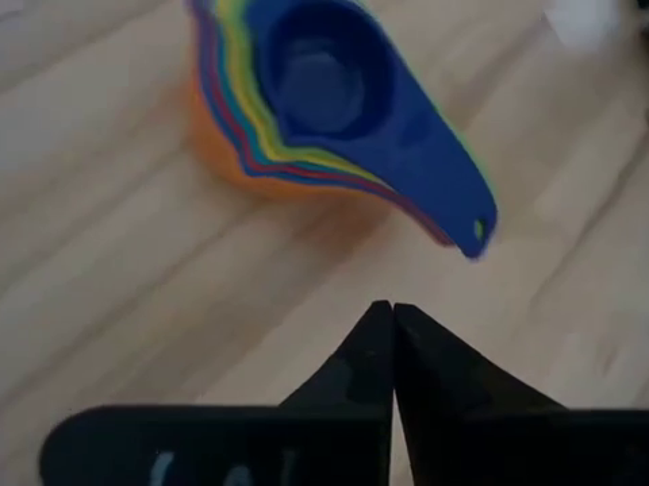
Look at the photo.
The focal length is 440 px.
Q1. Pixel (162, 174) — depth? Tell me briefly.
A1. 195 mm from the camera.

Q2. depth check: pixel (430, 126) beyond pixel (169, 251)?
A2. no

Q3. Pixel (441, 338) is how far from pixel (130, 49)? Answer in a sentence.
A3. I'd say 184 mm.

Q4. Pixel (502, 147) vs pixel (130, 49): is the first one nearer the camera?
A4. no

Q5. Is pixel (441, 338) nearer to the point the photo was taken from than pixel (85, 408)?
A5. yes

